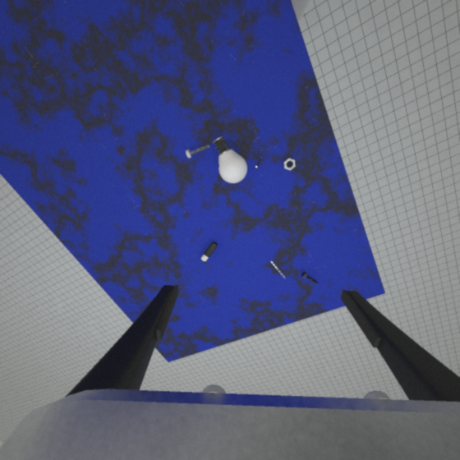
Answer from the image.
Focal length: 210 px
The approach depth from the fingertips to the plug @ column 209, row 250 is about 0.328 m.
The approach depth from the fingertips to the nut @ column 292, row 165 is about 0.326 m.
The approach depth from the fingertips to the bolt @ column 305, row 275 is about 0.318 m.
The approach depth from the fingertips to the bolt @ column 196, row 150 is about 0.335 m.
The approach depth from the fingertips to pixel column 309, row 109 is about 0.336 m.
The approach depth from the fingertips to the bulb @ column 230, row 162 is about 0.293 m.
